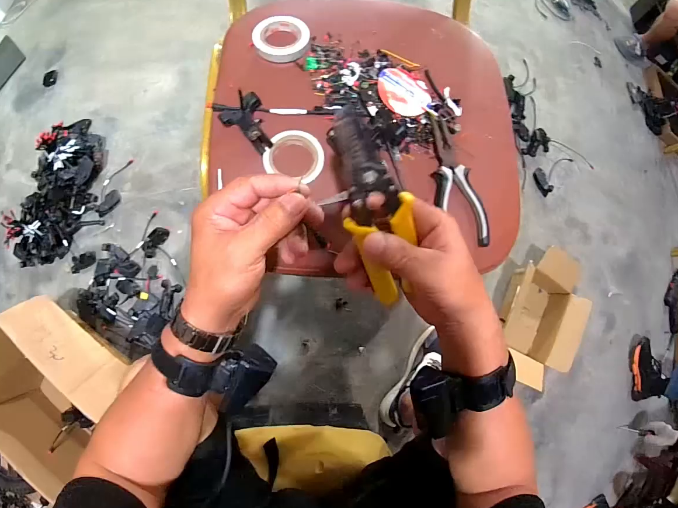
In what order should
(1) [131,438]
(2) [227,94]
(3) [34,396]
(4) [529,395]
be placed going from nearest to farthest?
1. (1) [131,438]
2. (2) [227,94]
3. (3) [34,396]
4. (4) [529,395]

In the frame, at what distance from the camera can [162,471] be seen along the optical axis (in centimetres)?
26.5

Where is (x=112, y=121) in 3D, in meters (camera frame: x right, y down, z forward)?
(-0.614, -0.375, 0.801)

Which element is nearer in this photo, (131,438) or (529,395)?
(131,438)

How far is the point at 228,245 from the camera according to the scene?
0.239m

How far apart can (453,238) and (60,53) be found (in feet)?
4.276

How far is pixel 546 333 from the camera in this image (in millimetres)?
828

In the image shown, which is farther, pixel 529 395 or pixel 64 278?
pixel 529 395

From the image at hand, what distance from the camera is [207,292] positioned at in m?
0.250

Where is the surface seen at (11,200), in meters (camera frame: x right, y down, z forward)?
(-1.002, -0.167, 0.757)

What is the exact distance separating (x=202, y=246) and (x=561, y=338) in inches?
35.17

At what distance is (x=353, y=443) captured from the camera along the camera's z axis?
543mm

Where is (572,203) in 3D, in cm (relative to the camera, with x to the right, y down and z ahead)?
(72.6, -14.2, 91.8)

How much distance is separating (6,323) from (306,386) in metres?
0.688

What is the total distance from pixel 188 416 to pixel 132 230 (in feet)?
2.184

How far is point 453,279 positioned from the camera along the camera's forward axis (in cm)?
25.8

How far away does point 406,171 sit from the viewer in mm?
390

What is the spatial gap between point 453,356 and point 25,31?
1.649 metres

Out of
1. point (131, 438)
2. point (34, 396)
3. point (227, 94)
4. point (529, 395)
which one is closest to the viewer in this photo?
point (131, 438)

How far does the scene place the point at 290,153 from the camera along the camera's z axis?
37.9 cm

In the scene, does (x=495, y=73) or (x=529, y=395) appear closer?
(x=495, y=73)

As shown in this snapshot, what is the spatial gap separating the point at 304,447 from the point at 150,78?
0.983m

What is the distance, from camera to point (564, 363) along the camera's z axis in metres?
0.756
